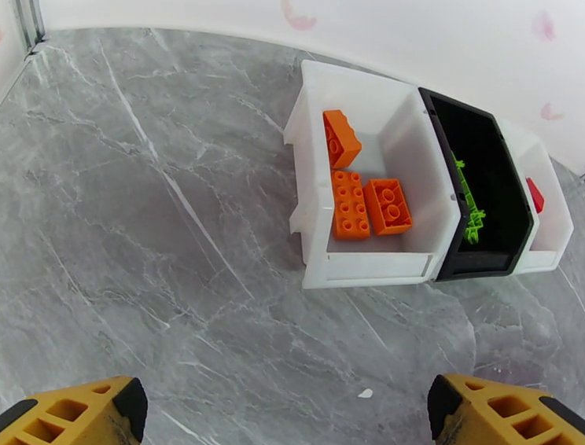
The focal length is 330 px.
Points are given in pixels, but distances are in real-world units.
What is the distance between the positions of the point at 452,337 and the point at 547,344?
0.201 metres

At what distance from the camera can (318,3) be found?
1.124 ft

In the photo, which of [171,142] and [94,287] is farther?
[171,142]

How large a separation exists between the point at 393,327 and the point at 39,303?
0.304 metres

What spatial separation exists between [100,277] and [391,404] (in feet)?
0.866

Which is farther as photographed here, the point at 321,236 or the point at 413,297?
the point at 413,297

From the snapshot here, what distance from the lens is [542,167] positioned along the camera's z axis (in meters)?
0.346

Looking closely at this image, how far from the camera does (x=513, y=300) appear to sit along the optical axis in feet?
1.054

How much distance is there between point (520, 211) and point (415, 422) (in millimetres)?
234

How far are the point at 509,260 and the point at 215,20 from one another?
46.0 centimetres

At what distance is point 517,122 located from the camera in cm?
47.3

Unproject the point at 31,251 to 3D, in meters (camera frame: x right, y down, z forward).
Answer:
(-0.222, 0.022, 0.209)

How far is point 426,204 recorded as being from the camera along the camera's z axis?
0.881 feet

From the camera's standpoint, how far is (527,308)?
324 millimetres

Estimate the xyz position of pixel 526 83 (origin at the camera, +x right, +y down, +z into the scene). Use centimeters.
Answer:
(38.5, -23.4, 39.2)

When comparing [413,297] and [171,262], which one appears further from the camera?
[413,297]

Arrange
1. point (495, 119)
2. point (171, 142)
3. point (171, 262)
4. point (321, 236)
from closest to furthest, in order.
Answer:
point (321, 236)
point (171, 262)
point (171, 142)
point (495, 119)

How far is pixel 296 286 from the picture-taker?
0.857 feet

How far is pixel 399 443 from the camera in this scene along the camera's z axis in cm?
22.7

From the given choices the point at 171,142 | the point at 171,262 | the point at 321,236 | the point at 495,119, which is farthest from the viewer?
the point at 495,119

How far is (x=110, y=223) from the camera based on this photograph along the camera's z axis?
239 mm

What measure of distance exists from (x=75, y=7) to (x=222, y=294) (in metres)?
0.452

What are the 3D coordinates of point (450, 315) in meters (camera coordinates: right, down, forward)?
(0.157, 0.091, 0.289)
